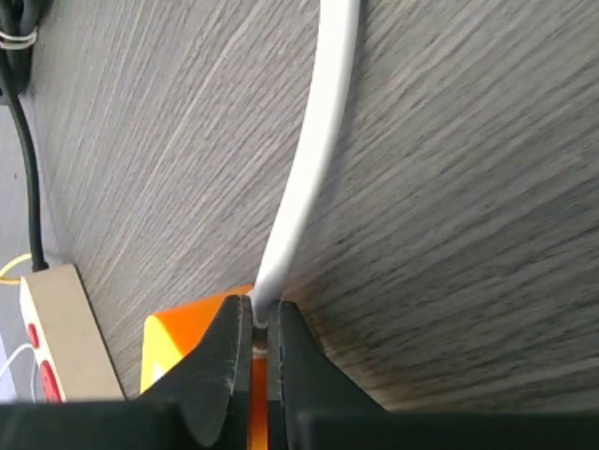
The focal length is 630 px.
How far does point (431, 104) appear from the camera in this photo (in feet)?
0.36

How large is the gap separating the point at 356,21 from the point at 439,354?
2.58 inches

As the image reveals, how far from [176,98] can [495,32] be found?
121 mm

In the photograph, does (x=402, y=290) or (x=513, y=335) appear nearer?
(x=513, y=335)

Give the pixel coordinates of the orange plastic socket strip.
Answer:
[181, 354]

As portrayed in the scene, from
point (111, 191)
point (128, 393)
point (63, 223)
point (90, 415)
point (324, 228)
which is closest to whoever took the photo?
point (90, 415)

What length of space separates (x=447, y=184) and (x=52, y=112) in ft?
0.91

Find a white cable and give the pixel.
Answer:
(325, 82)

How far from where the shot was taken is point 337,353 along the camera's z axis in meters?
0.15

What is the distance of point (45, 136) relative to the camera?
13.92 inches

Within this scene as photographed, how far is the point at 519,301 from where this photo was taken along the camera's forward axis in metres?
0.10

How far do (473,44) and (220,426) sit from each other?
2.74 inches

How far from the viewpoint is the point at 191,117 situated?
190 millimetres

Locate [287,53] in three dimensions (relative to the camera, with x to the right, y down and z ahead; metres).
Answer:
(-0.003, -0.039, 0.143)

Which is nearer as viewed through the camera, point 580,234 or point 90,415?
point 90,415

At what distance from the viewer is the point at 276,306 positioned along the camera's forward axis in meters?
0.14

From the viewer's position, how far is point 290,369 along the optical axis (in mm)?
99

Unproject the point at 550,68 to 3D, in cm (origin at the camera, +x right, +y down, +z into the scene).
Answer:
(3.6, -2.2, 9.1)

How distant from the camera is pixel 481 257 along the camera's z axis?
4.23 inches
